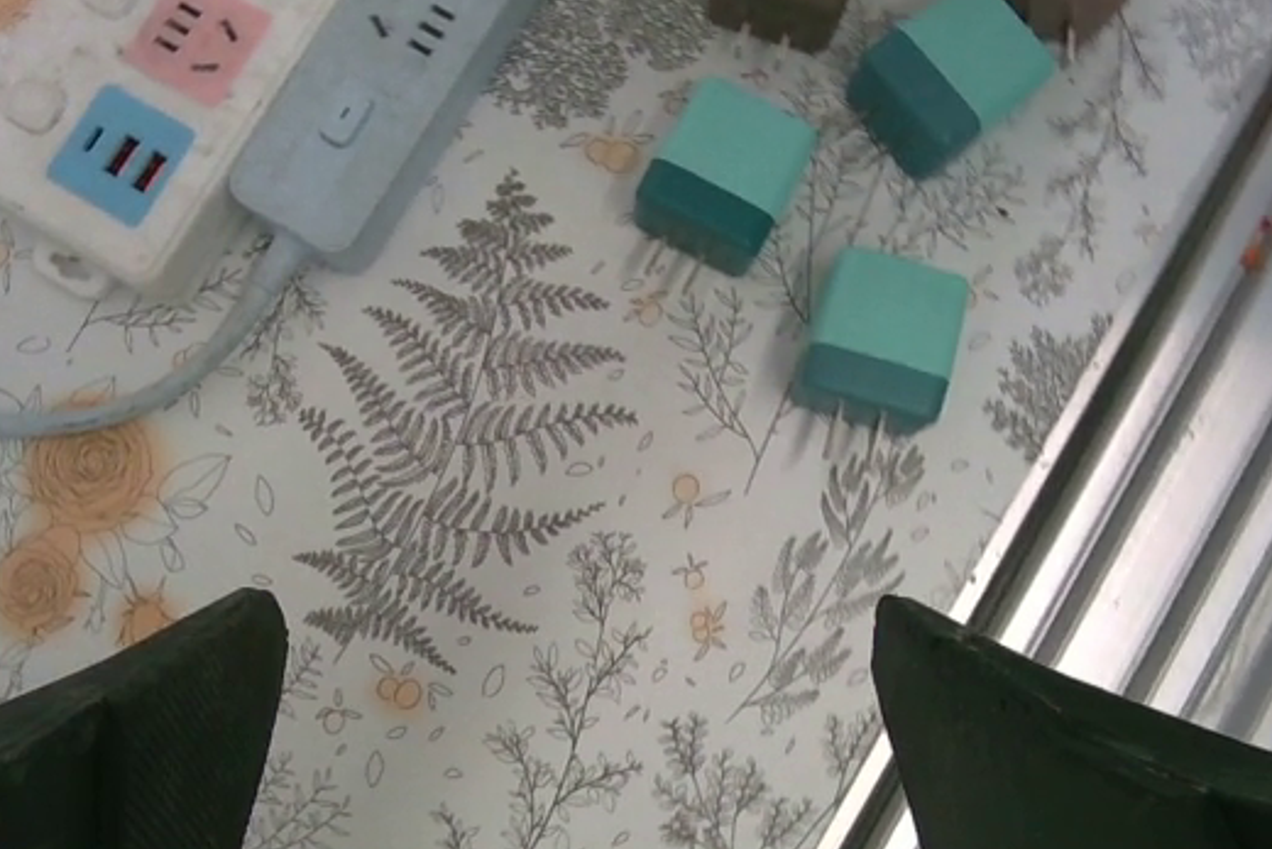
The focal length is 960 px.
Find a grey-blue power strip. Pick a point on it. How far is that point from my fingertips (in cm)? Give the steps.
Where the fingertips would meet: pixel (573, 612), depth ~ 14.9 cm
Grey-blue power strip: pixel (409, 47), depth ~ 28.5 cm
Forward = object depth - fingertip depth = 28.5 - 14.9 = 13.6 cm
Right of the fingertips ~ -4.8 cm
Down from the fingertips ~ -15.1 cm
Total distance = sqrt(forward**2 + right**2 + down**2) = sqrt(13.6**2 + (-4.8)**2 + (-15.1)**2) = 20.9 cm
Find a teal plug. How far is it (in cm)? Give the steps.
Pixel: (717, 184)
Edge pixels: (685, 250), (764, 98)
Size in the image = sqrt((764 - 685)**2 + (250 - 98)**2) = 171 px
True size ~ 4.9 cm
Depth = focal length * true size / size in the image = 960 * 4.9 / 171 = 27.5 cm
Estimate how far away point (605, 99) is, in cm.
31.2
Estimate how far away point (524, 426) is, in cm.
30.2
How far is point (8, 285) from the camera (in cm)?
31.0
